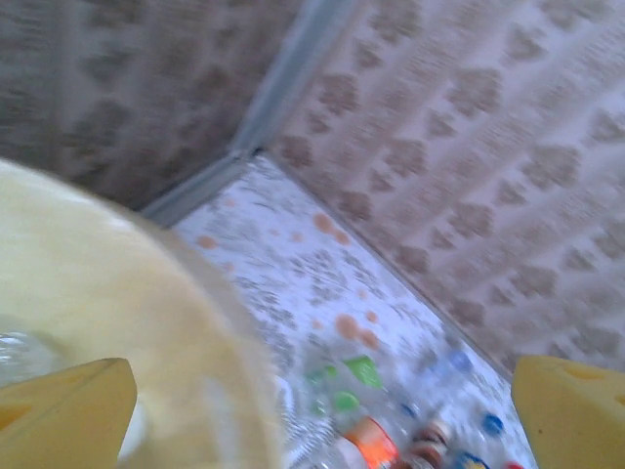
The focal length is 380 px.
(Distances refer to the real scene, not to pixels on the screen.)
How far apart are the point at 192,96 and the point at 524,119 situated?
0.410m

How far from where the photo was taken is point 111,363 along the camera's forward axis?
0.282ft

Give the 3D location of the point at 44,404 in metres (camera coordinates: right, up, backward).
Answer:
(-0.050, -0.031, -0.069)

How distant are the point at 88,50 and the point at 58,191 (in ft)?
0.546

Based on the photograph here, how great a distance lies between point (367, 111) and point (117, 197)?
36.8 centimetres

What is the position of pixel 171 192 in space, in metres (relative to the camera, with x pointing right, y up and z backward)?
(-0.210, 0.061, -0.551)

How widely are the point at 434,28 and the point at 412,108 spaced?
104mm

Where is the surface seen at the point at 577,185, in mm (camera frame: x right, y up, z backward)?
(344, 65, -494)

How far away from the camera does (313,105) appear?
0.609 m

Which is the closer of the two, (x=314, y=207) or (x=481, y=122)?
(x=481, y=122)

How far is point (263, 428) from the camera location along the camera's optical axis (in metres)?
0.145

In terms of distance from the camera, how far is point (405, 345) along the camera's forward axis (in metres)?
0.606

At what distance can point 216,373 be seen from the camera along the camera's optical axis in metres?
0.167

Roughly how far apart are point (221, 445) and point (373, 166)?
51.4cm

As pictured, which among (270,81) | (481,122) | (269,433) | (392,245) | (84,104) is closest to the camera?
(269,433)

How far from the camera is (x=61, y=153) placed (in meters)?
0.319

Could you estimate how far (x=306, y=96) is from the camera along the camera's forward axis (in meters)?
0.607

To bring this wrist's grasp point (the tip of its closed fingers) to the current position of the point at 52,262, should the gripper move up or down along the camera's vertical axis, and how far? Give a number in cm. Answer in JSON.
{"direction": "up", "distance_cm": 2.1}

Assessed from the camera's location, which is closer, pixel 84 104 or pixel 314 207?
pixel 84 104

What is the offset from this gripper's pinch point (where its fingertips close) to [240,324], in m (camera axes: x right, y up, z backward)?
(-0.033, -0.003, -0.064)

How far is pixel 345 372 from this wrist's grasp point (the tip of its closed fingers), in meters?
0.385

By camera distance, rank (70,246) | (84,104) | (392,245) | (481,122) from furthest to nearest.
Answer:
(392,245)
(481,122)
(84,104)
(70,246)

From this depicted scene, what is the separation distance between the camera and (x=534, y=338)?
2.148ft

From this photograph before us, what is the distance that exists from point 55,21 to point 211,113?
0.928ft

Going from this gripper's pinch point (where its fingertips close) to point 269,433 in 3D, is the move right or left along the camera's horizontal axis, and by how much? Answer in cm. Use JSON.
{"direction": "left", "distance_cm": 2.0}

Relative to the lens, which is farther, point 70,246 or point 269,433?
point 70,246

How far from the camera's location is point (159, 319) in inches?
7.15
